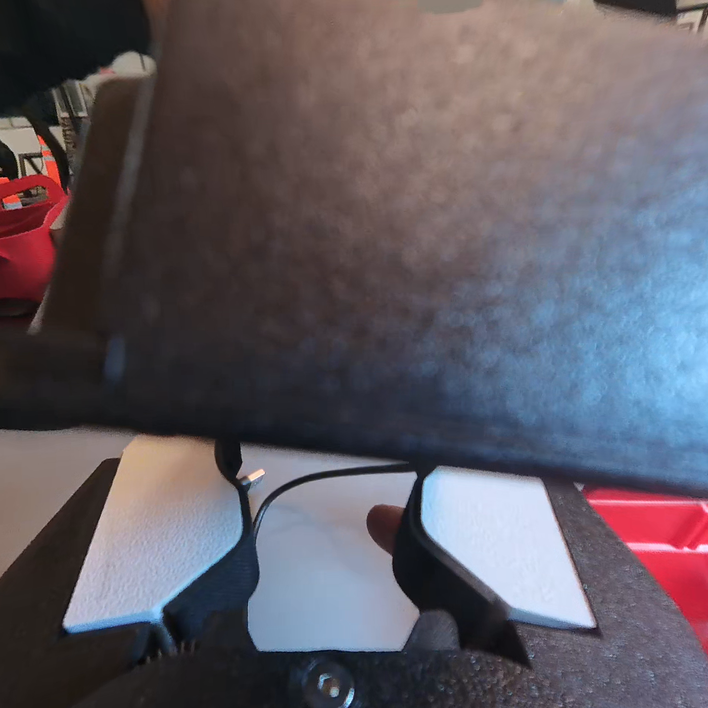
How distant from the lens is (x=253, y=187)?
0.134ft

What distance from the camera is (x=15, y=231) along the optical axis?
992 millimetres

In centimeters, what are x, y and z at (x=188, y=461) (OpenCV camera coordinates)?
(-3.7, 2.4, 8.5)

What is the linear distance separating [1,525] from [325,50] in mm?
338

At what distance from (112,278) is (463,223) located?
34 mm

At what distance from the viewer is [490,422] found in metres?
0.040

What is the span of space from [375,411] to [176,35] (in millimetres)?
41

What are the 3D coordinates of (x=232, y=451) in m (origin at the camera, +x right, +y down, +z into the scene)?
(-0.030, 0.025, 0.097)

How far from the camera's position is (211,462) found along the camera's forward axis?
85 millimetres

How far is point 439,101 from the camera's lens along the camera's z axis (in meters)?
0.043

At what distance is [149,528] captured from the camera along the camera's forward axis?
0.069 meters

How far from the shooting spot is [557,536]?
72mm

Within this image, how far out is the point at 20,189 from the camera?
1.013 m

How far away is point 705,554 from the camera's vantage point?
0.576 feet

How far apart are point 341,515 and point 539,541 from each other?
0.656ft

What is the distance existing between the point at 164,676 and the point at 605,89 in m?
0.081

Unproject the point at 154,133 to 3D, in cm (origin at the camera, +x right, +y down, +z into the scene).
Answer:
(-1.9, -2.1, 4.1)

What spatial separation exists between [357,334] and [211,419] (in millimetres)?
16
